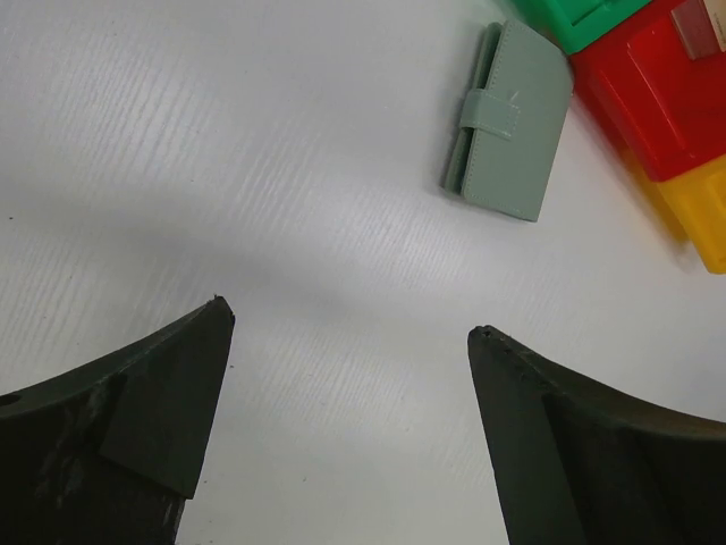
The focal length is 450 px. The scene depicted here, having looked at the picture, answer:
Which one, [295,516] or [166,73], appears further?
[295,516]

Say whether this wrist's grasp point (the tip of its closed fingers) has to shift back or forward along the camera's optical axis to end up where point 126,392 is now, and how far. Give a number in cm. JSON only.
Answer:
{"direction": "back", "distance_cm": 6.2}

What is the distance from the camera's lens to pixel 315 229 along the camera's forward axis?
25.2cm

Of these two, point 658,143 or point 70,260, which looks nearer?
point 70,260

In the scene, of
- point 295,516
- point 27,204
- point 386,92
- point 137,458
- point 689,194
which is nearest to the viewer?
point 137,458

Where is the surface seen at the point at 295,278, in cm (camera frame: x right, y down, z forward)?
(-4.0, 0.0, 25.2)

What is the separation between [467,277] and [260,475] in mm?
182

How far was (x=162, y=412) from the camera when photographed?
0.101 metres

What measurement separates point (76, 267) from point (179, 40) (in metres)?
0.117

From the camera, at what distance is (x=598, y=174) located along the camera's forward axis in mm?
334

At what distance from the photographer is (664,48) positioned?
1.084 ft

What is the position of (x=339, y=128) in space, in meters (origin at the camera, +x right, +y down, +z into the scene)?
(-0.015, -0.083, 0.246)

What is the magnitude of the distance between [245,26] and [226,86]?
31mm

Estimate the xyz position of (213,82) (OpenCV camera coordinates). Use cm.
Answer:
(-7.5, -9.6, 21.6)

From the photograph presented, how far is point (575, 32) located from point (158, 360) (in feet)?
0.927

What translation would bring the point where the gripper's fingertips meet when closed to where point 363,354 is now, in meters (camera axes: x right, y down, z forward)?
(0.005, 0.029, 0.130)

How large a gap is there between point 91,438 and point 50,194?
0.168 metres

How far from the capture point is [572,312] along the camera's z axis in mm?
350

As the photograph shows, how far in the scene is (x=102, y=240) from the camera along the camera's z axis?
8.25 inches

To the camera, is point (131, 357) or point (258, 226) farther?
point (258, 226)

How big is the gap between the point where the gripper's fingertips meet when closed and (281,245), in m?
0.110

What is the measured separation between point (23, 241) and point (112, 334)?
5.7cm

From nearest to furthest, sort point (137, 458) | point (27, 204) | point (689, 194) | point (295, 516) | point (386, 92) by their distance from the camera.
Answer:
1. point (137, 458)
2. point (27, 204)
3. point (386, 92)
4. point (295, 516)
5. point (689, 194)

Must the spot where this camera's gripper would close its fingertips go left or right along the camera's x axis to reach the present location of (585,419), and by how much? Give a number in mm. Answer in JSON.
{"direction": "right", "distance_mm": 42}

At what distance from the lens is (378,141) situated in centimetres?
25.7

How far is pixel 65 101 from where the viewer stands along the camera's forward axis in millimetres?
194

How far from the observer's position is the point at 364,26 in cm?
24.1
